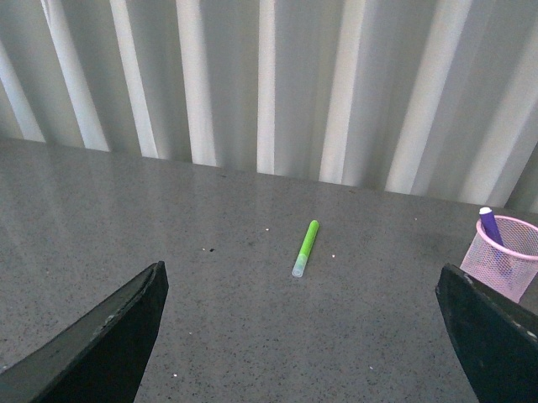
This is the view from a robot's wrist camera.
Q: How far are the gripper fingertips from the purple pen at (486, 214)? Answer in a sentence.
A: From the end effector fingertips to the purple pen at (486, 214) it is 43.6 centimetres.
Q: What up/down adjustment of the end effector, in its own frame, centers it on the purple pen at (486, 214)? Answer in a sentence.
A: For the arm to point straight at the purple pen at (486, 214), its up/down shift in the gripper's frame is 15.9 centimetres down.
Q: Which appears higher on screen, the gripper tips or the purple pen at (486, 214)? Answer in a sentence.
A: In the 2D image, the purple pen at (486, 214) appears higher than the gripper tips.
